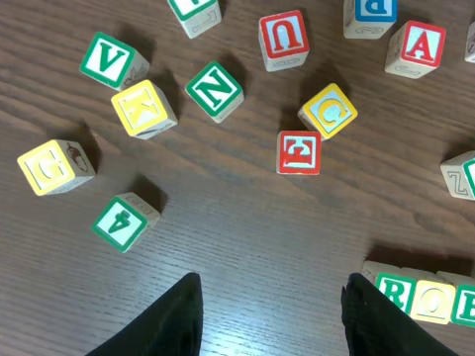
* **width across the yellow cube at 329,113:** 3.4 centimetres.
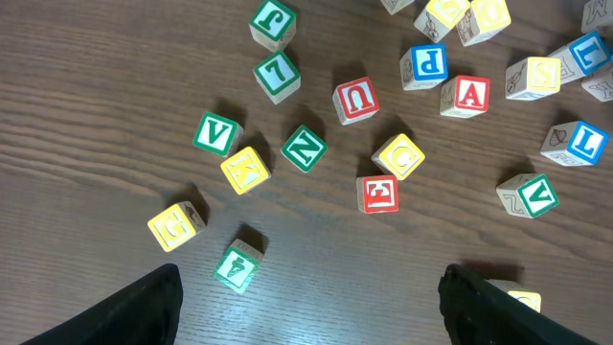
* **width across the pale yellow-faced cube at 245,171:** 3.1 centimetres.
